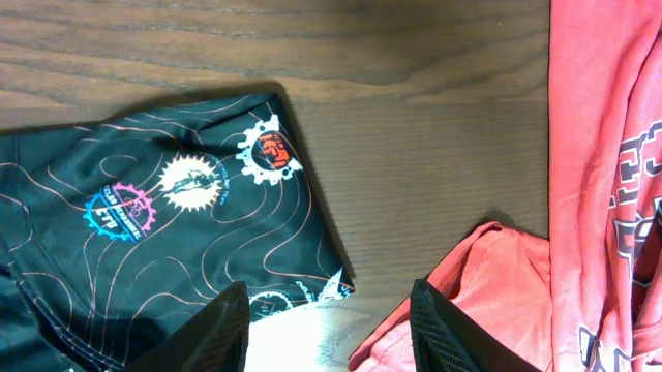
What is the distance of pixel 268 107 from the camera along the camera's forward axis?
245 millimetres

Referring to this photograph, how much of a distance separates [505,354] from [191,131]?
0.770ft

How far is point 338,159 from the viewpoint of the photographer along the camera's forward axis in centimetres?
26.3

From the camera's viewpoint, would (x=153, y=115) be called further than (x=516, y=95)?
No

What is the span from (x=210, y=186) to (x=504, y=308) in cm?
27.5

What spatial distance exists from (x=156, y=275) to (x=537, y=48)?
0.351m

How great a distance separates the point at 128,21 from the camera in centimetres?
22.6

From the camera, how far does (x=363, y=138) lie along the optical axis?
263 millimetres

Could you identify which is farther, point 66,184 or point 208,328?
point 66,184

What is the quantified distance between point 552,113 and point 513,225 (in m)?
0.101

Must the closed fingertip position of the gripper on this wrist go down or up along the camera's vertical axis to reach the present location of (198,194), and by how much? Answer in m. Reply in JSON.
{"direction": "up", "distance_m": 0.027}

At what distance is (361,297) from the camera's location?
283mm

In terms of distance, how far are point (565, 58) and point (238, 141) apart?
0.889 feet

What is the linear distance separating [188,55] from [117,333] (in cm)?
21.5

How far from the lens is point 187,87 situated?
23.9 centimetres

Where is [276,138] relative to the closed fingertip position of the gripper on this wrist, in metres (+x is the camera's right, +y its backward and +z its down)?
(-0.038, -0.153, -0.068)

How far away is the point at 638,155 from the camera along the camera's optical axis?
0.275 meters

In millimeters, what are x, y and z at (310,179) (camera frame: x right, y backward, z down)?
(-13, -262, -4)

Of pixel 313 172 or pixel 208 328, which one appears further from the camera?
pixel 313 172

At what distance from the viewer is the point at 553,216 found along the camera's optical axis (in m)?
0.294

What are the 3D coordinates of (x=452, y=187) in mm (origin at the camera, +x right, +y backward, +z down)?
(104, -280, 3)

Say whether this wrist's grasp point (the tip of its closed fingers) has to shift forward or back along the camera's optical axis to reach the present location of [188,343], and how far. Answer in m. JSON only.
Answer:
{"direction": "back", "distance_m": 0.034}

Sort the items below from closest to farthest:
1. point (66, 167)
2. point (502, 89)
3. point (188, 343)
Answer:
point (188, 343)
point (66, 167)
point (502, 89)

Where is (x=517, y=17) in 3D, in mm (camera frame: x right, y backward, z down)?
(151, -265, -134)

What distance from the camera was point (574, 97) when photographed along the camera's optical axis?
0.278 meters

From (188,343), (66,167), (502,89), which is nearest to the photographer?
(188,343)

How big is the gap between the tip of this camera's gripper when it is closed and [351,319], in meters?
0.208
